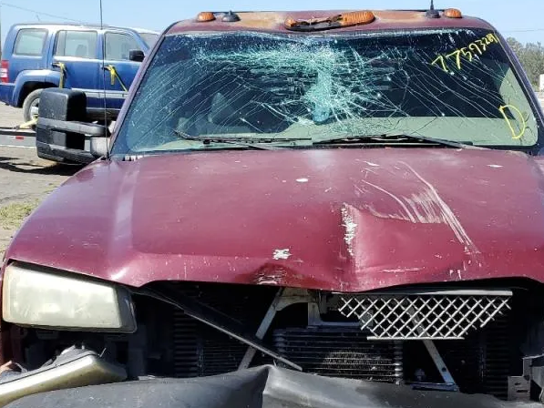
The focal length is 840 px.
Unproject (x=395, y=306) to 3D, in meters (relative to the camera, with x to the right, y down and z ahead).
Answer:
(0.32, 0.27, 2.16)

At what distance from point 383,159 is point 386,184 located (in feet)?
1.26

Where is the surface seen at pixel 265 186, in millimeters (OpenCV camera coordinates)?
(-18, -54, 2670)

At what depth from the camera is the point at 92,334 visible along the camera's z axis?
2346 mm

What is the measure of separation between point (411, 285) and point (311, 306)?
32 cm

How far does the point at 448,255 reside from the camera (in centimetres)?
216

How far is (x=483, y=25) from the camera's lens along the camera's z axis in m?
4.02

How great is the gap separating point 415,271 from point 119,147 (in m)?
1.77

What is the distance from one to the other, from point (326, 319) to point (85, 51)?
1472 cm

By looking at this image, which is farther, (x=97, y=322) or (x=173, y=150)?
(x=173, y=150)

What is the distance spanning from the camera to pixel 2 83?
16.9 metres

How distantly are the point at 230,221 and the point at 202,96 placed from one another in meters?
1.44

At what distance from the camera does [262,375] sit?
2.06 meters

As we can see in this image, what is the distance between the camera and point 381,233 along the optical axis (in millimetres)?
2265

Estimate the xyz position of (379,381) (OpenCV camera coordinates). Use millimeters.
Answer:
(294, 486, 2269)

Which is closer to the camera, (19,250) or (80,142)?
(19,250)

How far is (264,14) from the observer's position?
14.2ft

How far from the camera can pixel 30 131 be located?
1327cm

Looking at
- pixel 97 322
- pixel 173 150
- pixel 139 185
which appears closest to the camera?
pixel 97 322

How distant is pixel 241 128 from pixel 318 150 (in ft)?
1.51

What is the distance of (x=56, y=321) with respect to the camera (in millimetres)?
2262

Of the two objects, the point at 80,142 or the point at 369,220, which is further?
the point at 80,142

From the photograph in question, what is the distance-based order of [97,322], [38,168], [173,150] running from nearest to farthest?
[97,322]
[173,150]
[38,168]
